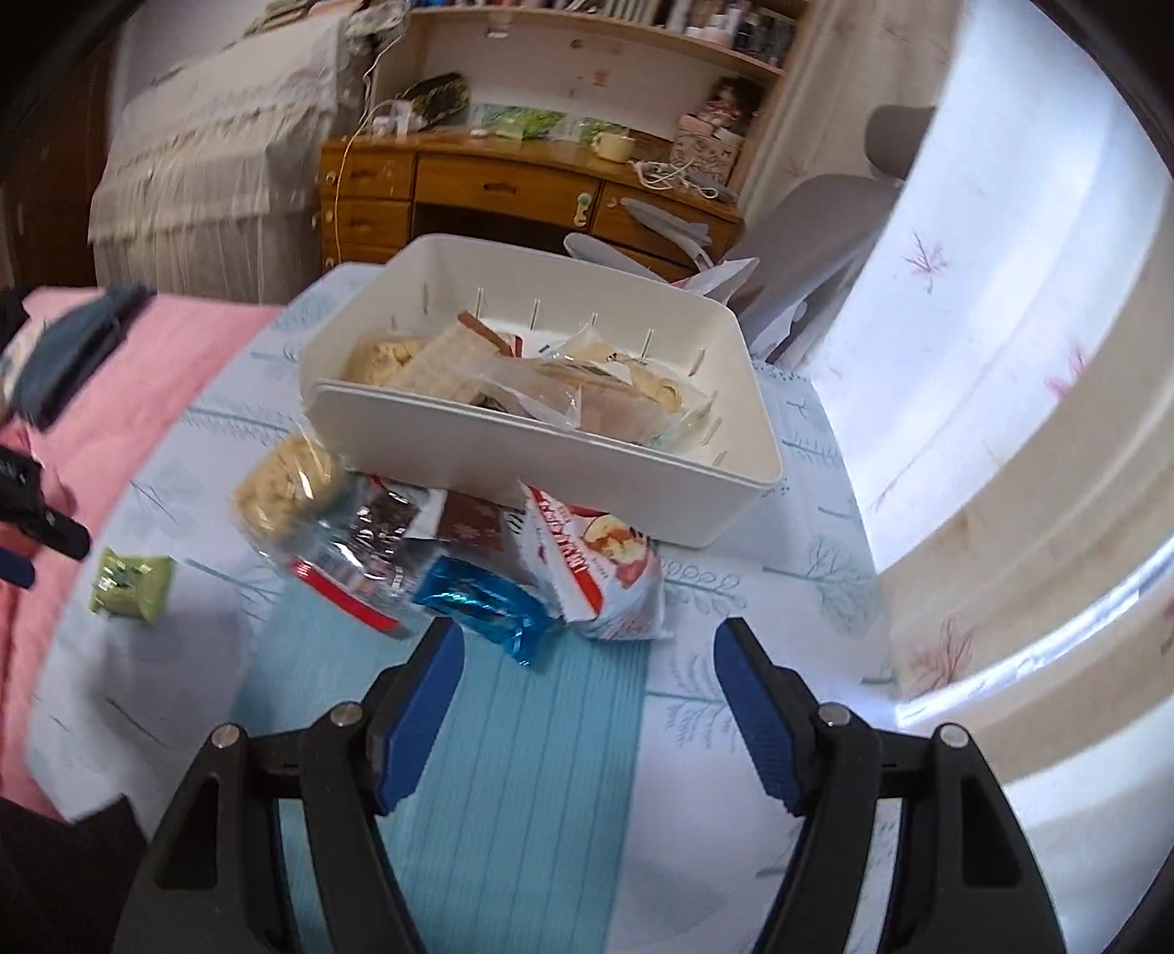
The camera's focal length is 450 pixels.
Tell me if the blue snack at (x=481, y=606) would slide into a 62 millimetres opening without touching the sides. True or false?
true
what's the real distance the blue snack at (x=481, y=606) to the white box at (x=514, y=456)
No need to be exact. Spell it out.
eighty-eight millimetres
